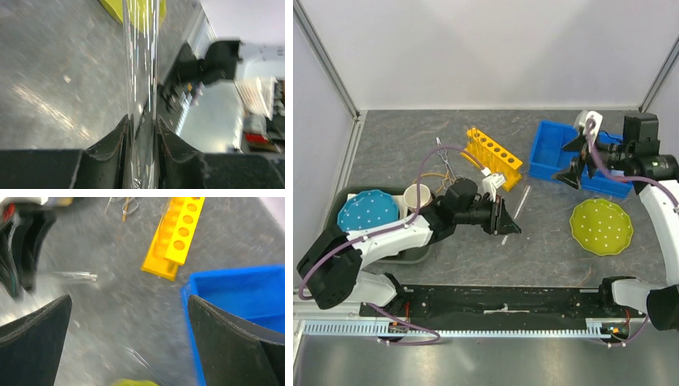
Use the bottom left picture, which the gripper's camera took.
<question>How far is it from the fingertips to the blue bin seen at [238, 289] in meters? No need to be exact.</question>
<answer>0.39m</answer>
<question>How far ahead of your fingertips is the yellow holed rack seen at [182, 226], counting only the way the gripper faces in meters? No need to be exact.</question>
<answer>0.25m</answer>
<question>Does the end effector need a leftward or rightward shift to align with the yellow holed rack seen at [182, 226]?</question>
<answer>right</answer>
